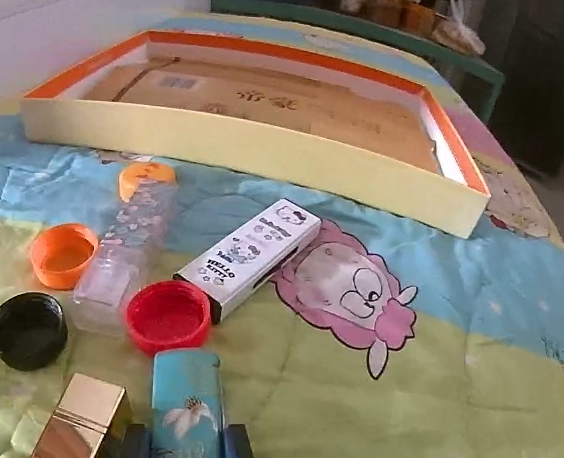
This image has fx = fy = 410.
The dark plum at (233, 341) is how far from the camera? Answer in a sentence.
I'd need a view that shows the dark plum, and this one doesn't.
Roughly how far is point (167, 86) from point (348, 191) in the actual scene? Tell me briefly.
Roughly 17.9 centimeters in a straight line.
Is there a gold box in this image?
Yes
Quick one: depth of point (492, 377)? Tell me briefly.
Somewhere near 16.2 centimeters.
